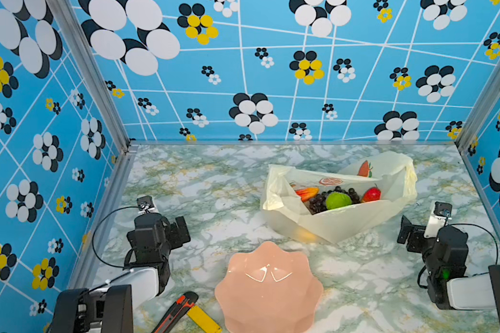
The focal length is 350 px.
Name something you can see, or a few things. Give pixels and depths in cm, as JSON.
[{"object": "red black utility knife", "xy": [187, 300], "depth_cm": 87.4}]
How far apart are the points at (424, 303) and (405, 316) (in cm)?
6.6
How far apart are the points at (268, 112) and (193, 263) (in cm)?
54.1
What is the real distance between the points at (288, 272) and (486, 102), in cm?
80.4
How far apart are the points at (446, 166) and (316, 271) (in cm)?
58.3
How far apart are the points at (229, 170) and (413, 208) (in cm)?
58.2
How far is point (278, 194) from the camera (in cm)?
72.8
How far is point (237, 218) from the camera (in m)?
1.042
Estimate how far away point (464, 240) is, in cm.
72.9
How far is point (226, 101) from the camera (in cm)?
114.8
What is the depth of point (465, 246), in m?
0.714
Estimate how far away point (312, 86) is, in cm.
111.1
